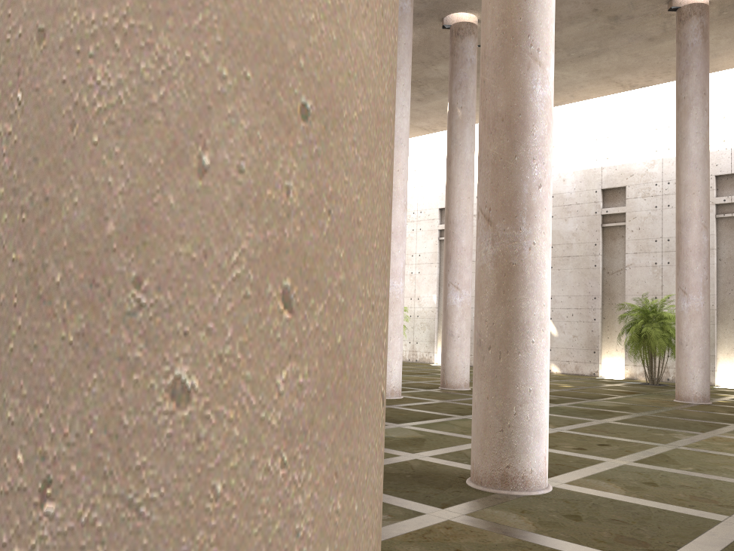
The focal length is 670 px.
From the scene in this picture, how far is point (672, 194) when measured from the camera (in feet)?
80.1

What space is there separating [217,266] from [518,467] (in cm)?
635

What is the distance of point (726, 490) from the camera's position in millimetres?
7095

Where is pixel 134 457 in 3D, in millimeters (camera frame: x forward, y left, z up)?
(793, 276, -216)

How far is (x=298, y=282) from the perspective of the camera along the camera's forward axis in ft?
2.95

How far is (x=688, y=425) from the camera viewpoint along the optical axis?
12.3 m

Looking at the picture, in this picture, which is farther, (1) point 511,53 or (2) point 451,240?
(2) point 451,240

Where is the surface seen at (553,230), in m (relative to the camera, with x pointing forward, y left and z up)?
(27.56, -7.73, 1.87)

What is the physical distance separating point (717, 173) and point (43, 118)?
85.8 ft

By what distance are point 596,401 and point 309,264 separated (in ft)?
54.5

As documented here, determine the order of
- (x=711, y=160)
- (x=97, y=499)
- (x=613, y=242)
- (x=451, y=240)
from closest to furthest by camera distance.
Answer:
(x=97, y=499)
(x=451, y=240)
(x=711, y=160)
(x=613, y=242)

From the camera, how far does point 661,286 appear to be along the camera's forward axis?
80.1ft

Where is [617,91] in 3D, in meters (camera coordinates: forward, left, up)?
(24.36, -9.16, 6.71)

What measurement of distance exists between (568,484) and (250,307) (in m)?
7.04

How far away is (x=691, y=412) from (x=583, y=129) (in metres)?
15.5

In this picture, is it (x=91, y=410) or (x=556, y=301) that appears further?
(x=556, y=301)

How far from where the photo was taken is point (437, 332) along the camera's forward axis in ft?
103

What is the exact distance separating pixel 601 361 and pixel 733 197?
759 centimetres

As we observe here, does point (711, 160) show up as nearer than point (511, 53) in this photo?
No

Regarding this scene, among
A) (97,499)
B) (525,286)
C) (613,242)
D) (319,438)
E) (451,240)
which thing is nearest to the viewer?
(97,499)

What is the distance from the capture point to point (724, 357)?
75.3 feet

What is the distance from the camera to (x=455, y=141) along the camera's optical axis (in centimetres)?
1864

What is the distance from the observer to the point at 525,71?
6.96m
